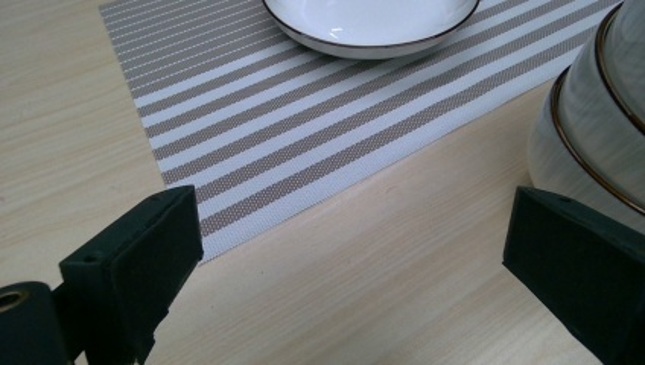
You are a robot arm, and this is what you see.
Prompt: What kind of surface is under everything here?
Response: A light wood-look tabletop

Prompt: How far is the surface at 57,206 from where the picture was taken?
Response: The estimated depth of the surface at 57,206 from the camera is 20.7 cm.

Prompt: What's the distance from my viewpoint to the surface at 469,195?
Response: The surface at 469,195 lies at roughly 20.3 cm from the camera.

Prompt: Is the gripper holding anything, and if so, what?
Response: No, the gripper's jaws are open with nothing held between them.

Prompt: depth from camera for the striped placemat at 305,130
Response: The camera depth at the striped placemat at 305,130 is 23.3 cm.

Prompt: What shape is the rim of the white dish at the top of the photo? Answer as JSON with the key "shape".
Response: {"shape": "round"}

